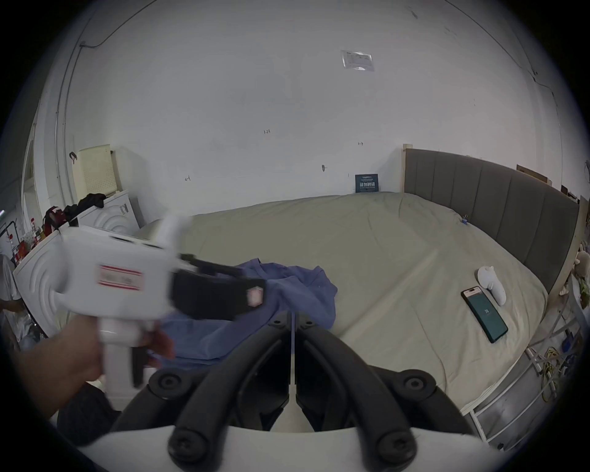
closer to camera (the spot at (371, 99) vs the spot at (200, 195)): the spot at (371, 99)
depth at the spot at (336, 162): 107.2 centimetres
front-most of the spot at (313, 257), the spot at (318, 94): the spot at (313, 257)
